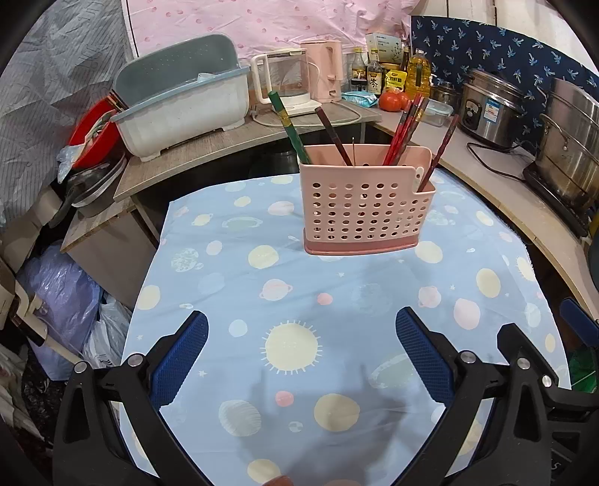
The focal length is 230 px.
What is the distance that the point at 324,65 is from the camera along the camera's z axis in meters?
0.612

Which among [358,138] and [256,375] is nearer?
[256,375]

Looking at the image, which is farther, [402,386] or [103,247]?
[103,247]

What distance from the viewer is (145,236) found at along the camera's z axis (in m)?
0.604

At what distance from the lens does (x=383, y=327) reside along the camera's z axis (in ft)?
0.846

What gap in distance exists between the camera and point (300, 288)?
30.7cm

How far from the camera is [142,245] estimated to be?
61.8cm

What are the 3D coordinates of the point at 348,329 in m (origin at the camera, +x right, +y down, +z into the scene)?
(0.059, 0.105, 0.261)

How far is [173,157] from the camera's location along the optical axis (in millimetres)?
519

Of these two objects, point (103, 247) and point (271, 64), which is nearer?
point (103, 247)

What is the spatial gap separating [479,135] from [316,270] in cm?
75.3

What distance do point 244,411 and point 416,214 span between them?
33.3 cm

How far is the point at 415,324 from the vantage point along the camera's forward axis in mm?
85

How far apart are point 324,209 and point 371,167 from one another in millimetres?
81

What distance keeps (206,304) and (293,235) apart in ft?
0.570

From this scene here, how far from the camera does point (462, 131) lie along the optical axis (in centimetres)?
62.7

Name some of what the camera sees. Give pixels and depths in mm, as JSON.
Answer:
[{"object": "dish rack", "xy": [184, 100], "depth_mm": 453}, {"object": "blue planet-print cloth", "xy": [299, 347], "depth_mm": 250}, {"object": "pink perforated utensil holder", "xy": [365, 203], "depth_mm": 275}]

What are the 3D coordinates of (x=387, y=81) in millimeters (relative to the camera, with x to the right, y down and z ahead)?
(389, -722, 789)
